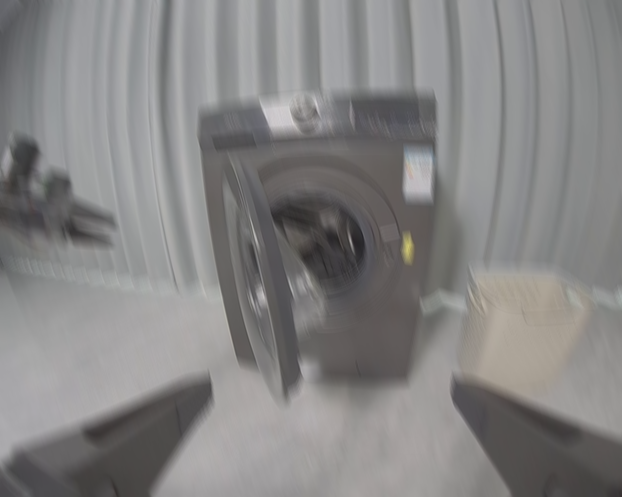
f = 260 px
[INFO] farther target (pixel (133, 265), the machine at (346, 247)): Pixel (133, 265).
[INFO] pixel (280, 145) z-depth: 58.9 cm.
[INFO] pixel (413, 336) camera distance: 67.8 cm.
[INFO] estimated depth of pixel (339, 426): 63.7 cm.
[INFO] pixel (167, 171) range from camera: 124.2 cm.
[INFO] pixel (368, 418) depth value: 65.6 cm.
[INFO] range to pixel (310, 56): 95.9 cm.
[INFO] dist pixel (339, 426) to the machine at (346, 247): 57.1 cm.
